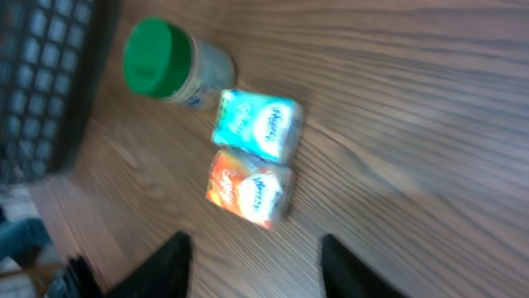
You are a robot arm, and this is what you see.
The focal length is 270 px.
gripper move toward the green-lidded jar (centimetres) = 6.8 to the left, then 3.8 up, then 15.1 forward
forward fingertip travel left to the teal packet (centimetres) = 13.4
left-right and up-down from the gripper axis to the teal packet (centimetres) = 0.3 to the left, then 0.2 up
